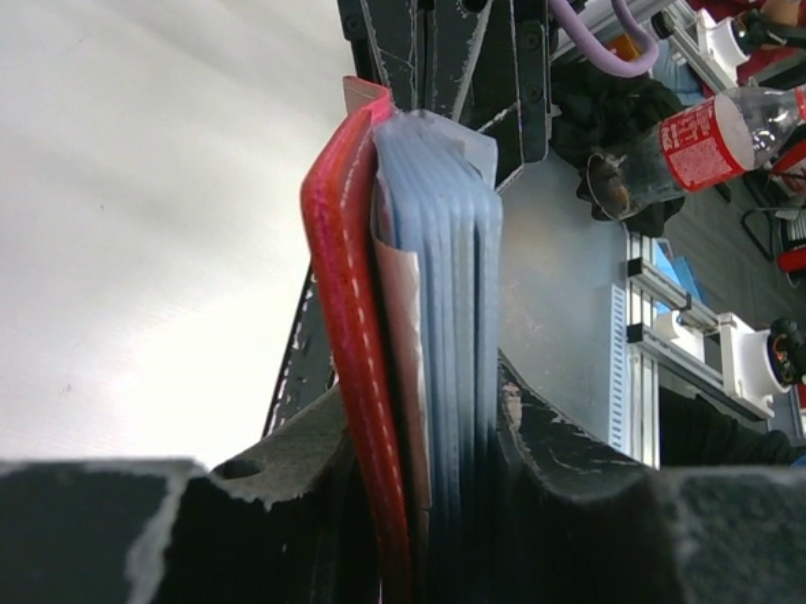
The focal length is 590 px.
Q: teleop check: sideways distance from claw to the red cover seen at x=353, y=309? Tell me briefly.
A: 0.009 m to the left, roughly.
